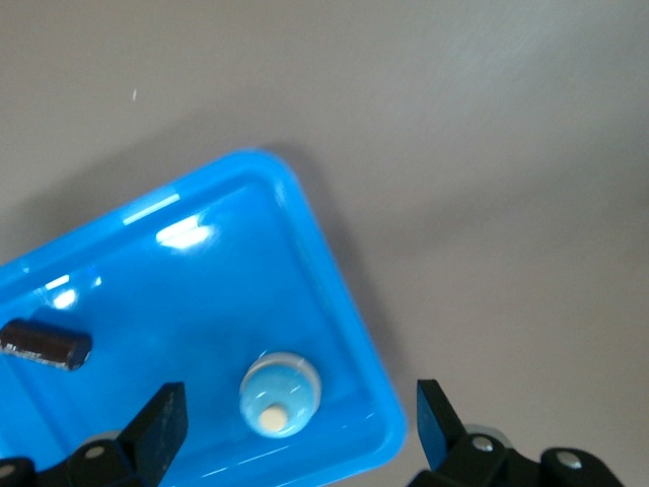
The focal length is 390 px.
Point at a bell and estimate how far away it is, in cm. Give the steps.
Pixel: (279, 395)
Edges: (280, 352), (280, 437)
Apparent span = 437 - 352 = 85 px
Physical span ≈ 6.3 cm
Distance from the camera = focal length × physical span / apparent span = 390 × 6.3 / 85 = 28.9 cm
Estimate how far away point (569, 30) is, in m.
0.267
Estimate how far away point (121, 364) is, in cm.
33.5
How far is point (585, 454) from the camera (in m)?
0.096
